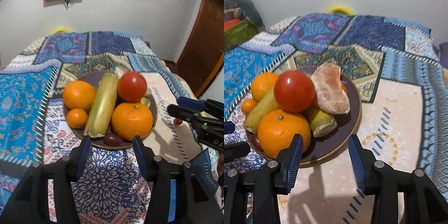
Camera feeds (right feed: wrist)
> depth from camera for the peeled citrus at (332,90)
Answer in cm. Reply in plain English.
The distance from the camera to the peeled citrus at (332,90) is 17.3 cm.
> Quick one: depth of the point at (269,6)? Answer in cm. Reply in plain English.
The point at (269,6) is at a depth of 100.3 cm.
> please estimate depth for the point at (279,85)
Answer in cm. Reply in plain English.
The point at (279,85) lies at roughly 13.7 cm from the camera.
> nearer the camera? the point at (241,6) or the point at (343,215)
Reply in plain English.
Looking at the point at (241,6) and the point at (343,215), what sits nearer the lens is the point at (343,215).
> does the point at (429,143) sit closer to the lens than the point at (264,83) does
Yep.
